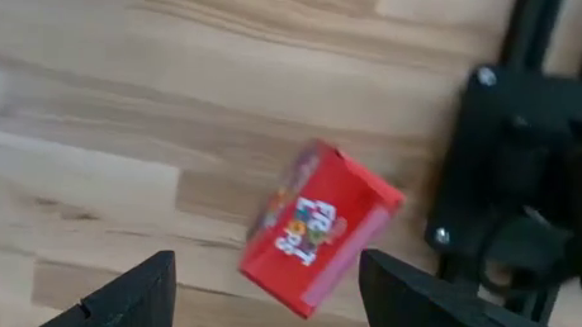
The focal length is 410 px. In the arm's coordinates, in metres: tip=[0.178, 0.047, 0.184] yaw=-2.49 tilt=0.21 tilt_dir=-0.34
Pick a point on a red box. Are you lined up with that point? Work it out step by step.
Red box: pixel (331, 207)
Spot straight below the gripper: (278, 200)
Offset right in the image ≈ 0.023 m
Offset up in the image ≈ 0.000 m
Image right, in the arm's axes = (cos(yaw), sin(yaw)) = (cos(-2.49), sin(-2.49)) = (-0.795, -0.606)
Image up, in the arm's axes = (-sin(yaw), cos(yaw)) = (0.606, -0.795)
Move = offset right * image right + offset up * image up = 0.023 * (-0.795, -0.606) + 0.000 * (0.606, -0.795) = (-0.018, -0.014) m
Target = tip + move = (0.178, 0.047) + (-0.018, -0.014) = (0.160, 0.033) m
Distance to move = sqrt((-0.018)^2 + (-0.014)^2) = 0.023 m
Lined up (within 0.02 m)? 0.023 >= 0.02, so no
